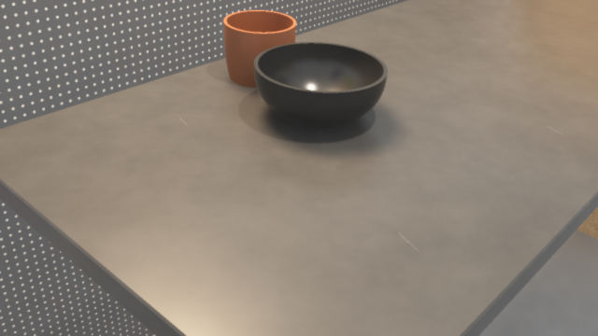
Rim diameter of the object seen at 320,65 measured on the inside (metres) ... 0.158
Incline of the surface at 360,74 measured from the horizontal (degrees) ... 69
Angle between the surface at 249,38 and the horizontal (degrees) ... 90
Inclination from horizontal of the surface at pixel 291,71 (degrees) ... 61
